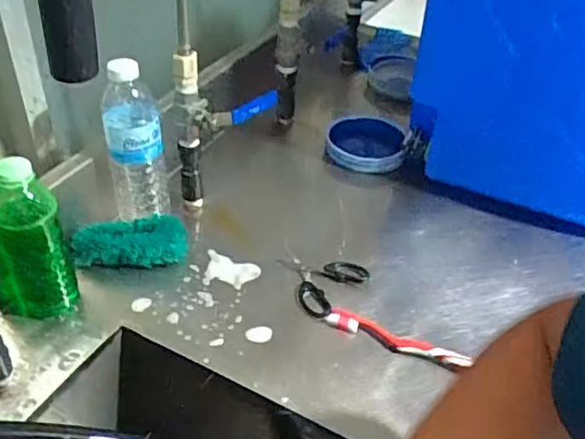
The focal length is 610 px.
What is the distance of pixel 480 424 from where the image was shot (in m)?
0.381

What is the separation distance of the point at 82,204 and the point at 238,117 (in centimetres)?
20.3

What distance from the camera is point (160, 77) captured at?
104.2cm

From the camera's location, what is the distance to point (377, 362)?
0.619 meters

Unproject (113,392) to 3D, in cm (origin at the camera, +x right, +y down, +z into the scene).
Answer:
(-19.4, 18.7, 66.5)

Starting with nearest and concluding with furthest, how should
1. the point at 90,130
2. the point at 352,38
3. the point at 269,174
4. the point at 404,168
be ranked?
the point at 90,130 → the point at 404,168 → the point at 269,174 → the point at 352,38

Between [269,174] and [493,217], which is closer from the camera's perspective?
[493,217]

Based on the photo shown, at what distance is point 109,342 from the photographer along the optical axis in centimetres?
62.6

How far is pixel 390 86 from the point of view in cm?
102.2

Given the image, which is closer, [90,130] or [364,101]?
[90,130]

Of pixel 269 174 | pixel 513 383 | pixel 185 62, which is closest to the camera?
pixel 513 383

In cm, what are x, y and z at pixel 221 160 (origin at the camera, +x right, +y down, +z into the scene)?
(-10.3, -8.5, 89.1)

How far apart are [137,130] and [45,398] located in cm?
28.7

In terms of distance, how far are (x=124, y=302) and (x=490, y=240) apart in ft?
1.476

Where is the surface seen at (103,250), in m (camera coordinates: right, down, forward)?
(-0.209, 0.034, 0.679)

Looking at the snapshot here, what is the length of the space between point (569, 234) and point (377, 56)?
1.589 ft

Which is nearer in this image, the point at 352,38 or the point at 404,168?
the point at 404,168

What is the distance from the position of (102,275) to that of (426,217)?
409 mm

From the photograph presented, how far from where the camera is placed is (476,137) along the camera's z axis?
828mm

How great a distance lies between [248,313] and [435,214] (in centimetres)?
30.0

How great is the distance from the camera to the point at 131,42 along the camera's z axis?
3.151 feet

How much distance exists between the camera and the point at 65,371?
0.602 m

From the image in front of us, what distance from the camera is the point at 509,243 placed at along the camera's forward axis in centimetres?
76.6
